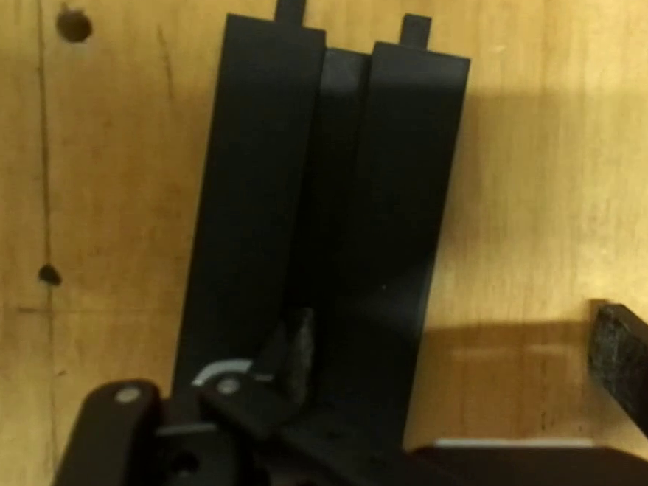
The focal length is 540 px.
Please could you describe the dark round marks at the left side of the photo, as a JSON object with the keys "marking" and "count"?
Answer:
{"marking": "dark holes", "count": 2}
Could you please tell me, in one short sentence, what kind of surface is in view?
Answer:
It is a light yellowish-brown wooden surface.
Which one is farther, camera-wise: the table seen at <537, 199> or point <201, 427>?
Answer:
the table seen at <537, 199>
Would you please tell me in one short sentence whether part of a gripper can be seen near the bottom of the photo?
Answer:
Yes, part of a gripper can be seen near the bottom.
